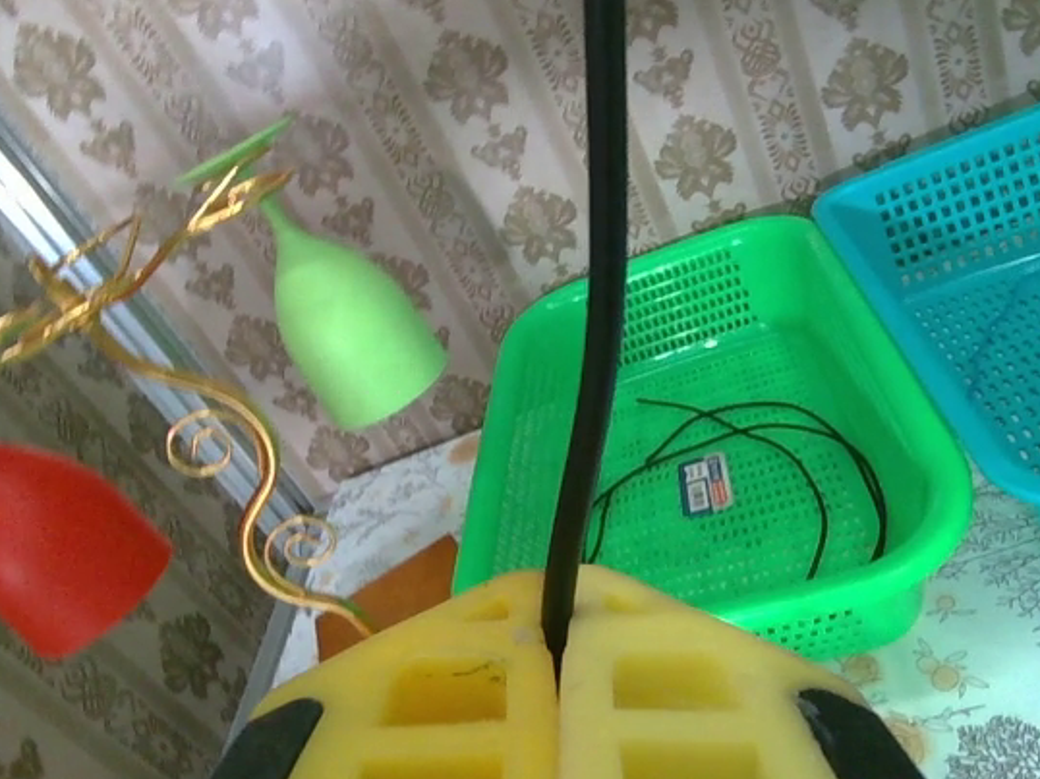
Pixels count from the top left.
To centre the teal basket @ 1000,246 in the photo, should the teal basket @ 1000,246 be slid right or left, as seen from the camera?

left

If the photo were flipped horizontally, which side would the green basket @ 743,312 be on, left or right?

left

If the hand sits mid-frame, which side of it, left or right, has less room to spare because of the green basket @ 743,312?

right

